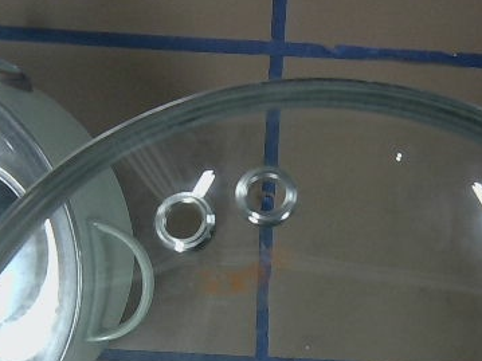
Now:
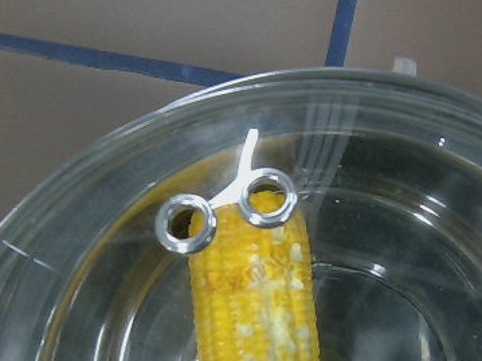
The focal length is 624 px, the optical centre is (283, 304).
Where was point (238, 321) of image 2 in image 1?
out of view
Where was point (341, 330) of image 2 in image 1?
out of view
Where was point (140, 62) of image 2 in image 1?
out of view
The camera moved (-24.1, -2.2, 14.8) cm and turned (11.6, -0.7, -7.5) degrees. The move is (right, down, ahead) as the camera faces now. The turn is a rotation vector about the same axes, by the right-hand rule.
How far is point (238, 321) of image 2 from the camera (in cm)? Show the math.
Match in image 1: out of view, so can't triangulate
Estimated depth ~ 24.3 cm
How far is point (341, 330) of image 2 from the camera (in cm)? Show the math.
Match in image 1: out of view, so can't triangulate
Estimated depth ~ 29.9 cm
